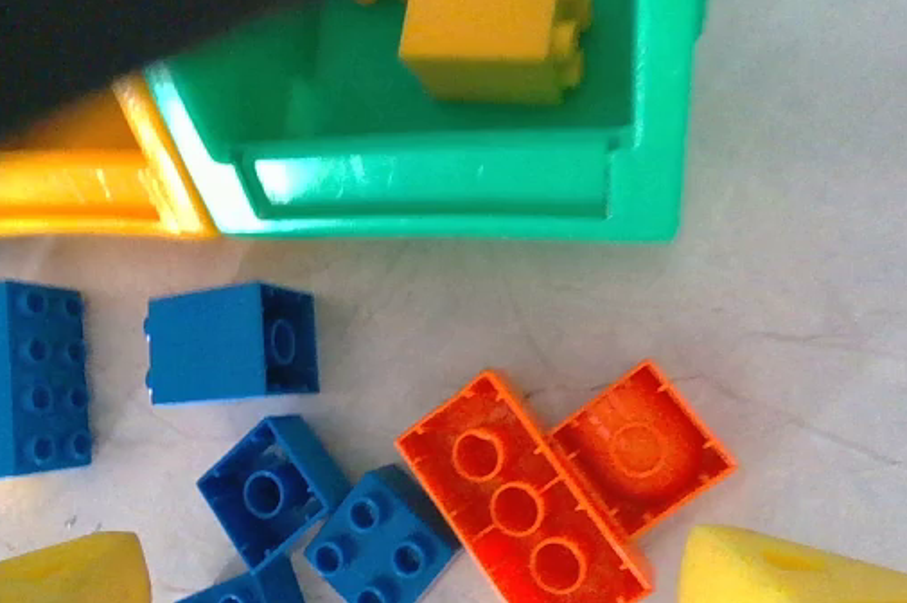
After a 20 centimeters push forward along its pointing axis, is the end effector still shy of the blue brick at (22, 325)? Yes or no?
no
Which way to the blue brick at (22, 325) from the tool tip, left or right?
left
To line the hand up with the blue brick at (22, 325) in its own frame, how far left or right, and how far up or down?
left: 12.6 centimeters, down: 3.7 centimeters
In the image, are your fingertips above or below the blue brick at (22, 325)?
below
